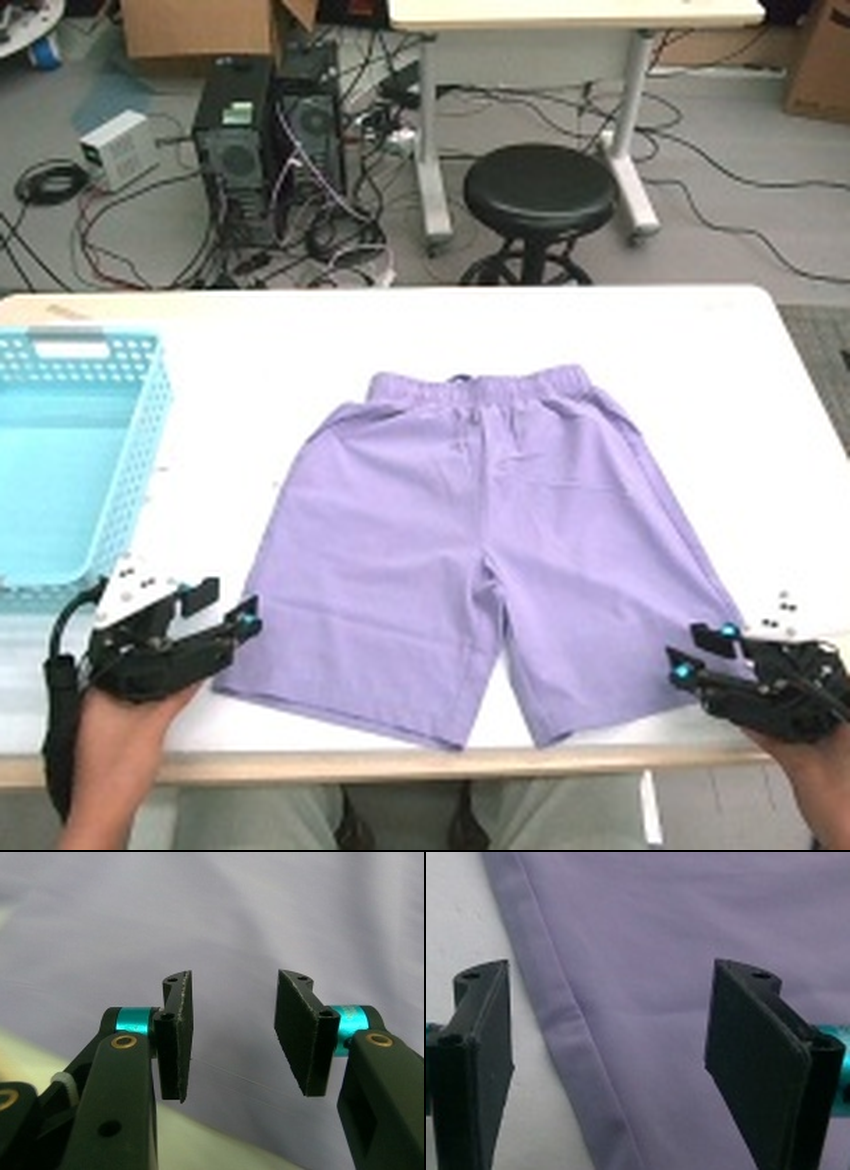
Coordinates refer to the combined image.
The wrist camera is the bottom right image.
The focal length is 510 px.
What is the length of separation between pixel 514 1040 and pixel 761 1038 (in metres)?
0.07

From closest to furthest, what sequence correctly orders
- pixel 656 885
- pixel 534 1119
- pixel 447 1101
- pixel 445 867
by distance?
1. pixel 447 1101
2. pixel 534 1119
3. pixel 445 867
4. pixel 656 885

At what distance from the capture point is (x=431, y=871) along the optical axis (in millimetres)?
159

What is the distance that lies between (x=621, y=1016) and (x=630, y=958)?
2.3 cm

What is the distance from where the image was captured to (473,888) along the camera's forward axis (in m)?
0.16

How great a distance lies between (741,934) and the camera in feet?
0.58

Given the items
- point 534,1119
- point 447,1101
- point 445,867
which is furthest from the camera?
point 445,867

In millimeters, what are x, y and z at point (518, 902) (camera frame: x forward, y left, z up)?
(161, 39, 35)

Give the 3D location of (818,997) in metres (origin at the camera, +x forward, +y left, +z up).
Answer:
(0.170, -0.056, 0.004)

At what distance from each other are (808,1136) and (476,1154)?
5.0 cm

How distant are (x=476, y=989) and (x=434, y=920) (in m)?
0.07

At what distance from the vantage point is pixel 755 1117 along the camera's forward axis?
0.303 feet

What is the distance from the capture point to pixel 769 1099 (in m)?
0.09

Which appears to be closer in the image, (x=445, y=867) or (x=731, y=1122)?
(x=731, y=1122)

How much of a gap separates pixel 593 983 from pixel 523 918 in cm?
3.2

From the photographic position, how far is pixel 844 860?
0.22 meters

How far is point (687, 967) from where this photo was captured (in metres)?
0.16

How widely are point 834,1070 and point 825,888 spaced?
5.82 inches

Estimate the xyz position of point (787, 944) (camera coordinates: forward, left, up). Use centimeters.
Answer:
(18.1, -5.0, 2.3)

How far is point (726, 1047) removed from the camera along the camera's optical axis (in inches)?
4.04

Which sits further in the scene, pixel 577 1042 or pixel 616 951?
pixel 616 951

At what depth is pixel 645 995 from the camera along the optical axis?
15.1 cm
